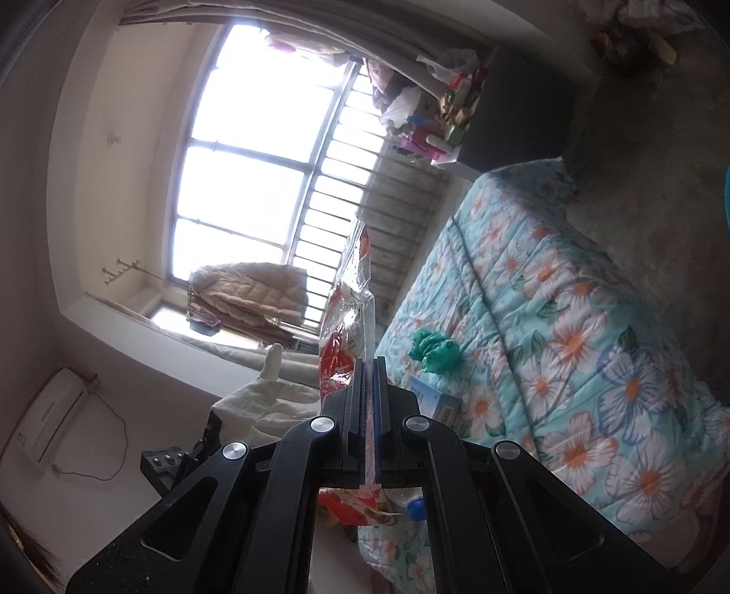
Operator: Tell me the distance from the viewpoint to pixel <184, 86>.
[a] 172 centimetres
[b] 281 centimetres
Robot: a
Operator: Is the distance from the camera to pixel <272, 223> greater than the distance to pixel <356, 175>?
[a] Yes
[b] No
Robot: a
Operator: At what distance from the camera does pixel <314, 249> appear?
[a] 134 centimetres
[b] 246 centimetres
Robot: b
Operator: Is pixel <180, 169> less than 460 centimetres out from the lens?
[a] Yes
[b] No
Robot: a
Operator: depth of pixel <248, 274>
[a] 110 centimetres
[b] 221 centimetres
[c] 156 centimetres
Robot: b
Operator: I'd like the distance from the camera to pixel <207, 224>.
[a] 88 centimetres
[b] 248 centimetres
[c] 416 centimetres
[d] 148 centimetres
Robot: b
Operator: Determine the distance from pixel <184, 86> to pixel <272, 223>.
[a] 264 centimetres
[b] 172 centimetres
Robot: b
